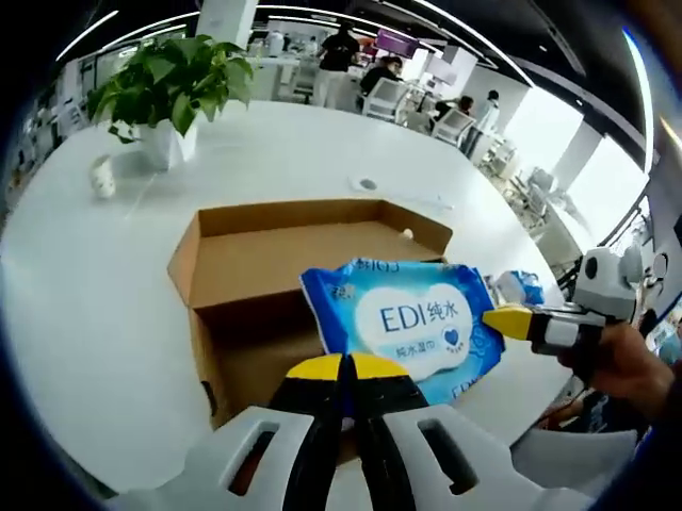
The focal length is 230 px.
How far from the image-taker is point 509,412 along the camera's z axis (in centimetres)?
23.9

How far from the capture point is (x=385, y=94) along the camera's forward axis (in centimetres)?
207.8

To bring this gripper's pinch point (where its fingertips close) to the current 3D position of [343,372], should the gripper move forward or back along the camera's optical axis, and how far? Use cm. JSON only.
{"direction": "back", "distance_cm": 2.4}

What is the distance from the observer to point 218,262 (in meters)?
0.22

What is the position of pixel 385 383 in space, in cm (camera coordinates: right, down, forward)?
(1.4, 5.0, 7.7)

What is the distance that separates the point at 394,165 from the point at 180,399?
2.280 feet

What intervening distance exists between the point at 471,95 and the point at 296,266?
6.63m

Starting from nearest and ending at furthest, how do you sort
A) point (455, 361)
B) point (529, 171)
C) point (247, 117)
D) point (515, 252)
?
point (455, 361) → point (515, 252) → point (247, 117) → point (529, 171)

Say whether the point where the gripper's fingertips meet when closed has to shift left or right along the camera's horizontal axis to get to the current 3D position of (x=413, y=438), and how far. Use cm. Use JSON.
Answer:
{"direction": "right", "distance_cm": 2.0}

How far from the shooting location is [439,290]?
17.5cm

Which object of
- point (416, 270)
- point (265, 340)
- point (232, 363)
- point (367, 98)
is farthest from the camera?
point (367, 98)

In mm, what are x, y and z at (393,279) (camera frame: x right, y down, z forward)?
(33, 18, 163)

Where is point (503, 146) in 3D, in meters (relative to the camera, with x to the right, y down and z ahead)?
(3.022, -2.118, 3.267)

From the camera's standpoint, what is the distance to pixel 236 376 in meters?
0.20

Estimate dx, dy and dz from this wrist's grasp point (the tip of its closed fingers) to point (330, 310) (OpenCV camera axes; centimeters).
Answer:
(-0.8, -1.8, 0.3)

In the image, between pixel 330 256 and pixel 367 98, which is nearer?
pixel 330 256

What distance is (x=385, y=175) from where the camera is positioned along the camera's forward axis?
553 mm

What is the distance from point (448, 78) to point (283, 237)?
413.4cm

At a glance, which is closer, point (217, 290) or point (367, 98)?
point (217, 290)

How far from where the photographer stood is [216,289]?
17.7cm

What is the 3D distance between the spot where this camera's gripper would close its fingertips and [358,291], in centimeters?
3.7

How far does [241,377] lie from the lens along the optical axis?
20.1 cm

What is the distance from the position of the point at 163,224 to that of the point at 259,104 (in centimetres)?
68.4

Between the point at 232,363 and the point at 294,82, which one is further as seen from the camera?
the point at 294,82

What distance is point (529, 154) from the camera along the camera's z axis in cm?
315.4

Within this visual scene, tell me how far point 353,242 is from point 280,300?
0.14 meters

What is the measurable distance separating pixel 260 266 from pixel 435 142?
106.1 centimetres
